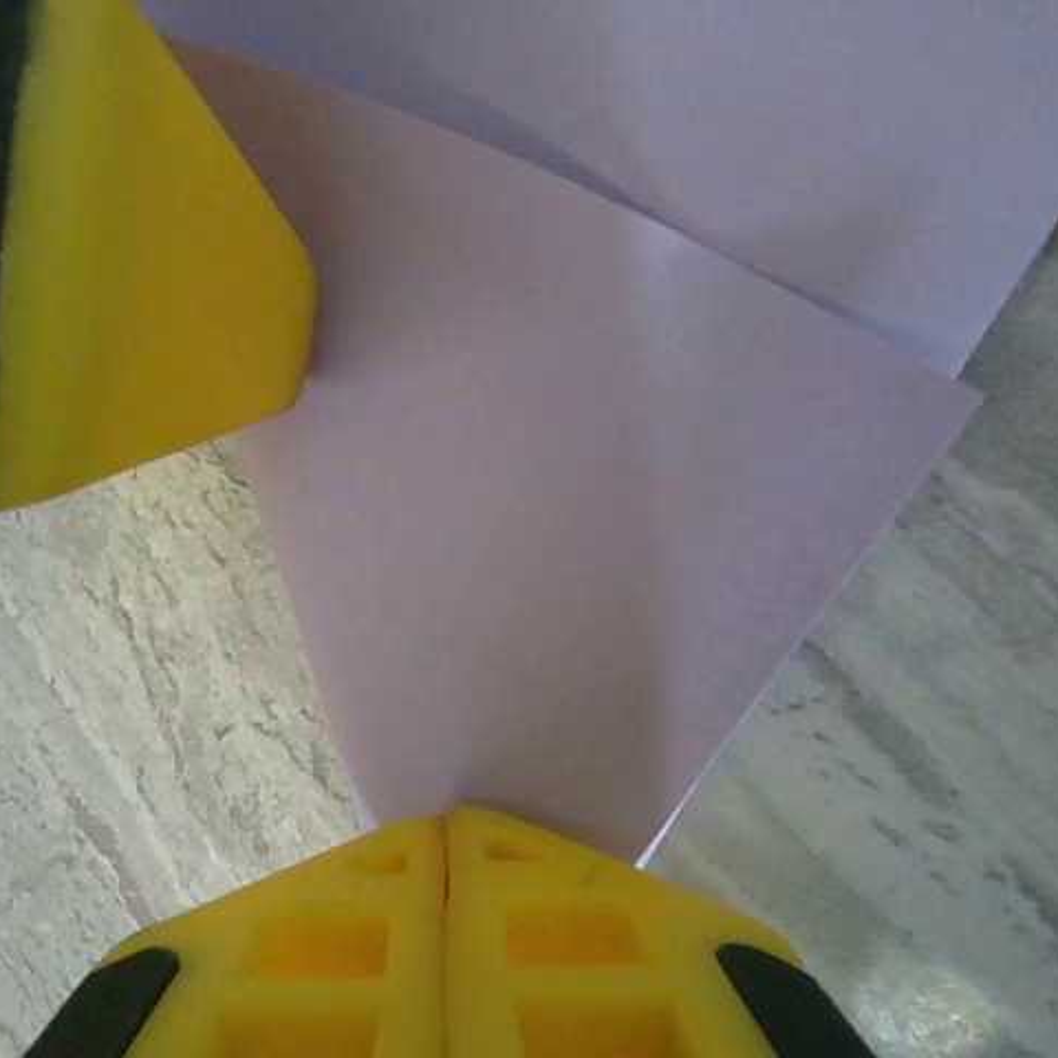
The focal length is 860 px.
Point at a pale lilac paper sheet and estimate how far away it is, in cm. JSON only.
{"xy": [580, 468], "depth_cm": 7.8}
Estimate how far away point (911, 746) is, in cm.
7.3
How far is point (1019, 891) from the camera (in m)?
0.071
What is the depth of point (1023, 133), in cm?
6.1
